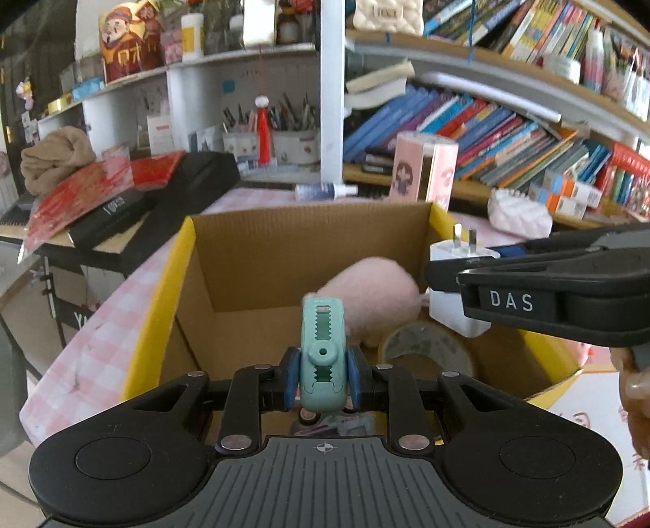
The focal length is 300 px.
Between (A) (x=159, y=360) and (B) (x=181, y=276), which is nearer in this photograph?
(A) (x=159, y=360)

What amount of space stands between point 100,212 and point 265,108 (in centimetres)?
36.1

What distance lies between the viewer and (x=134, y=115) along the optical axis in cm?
80.8

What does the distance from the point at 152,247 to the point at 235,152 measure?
16.04 inches

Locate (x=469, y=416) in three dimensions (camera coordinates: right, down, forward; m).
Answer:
(0.036, 0.035, 0.066)

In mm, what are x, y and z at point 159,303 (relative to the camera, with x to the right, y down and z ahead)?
(-99, 14, 160)

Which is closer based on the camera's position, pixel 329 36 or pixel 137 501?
pixel 137 501

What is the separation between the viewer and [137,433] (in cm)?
5.6

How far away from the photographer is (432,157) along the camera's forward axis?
31.5cm

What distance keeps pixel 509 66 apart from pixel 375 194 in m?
0.39

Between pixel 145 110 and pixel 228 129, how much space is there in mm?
429

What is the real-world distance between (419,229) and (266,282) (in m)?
0.16

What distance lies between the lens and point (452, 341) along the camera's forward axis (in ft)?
0.78

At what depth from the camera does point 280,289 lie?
30.8 centimetres

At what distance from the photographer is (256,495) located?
0.145ft

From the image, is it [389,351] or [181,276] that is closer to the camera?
[181,276]

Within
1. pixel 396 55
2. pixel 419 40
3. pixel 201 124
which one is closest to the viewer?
pixel 419 40

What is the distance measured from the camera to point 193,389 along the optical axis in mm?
81

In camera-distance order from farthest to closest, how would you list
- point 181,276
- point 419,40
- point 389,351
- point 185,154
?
1. point 185,154
2. point 419,40
3. point 389,351
4. point 181,276

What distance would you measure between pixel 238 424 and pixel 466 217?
1.815 feet

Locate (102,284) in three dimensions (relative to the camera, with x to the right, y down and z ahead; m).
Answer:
(-0.932, 0.016, 1.014)

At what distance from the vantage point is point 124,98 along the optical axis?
0.73 m

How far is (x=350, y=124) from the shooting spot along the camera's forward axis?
1.871 ft
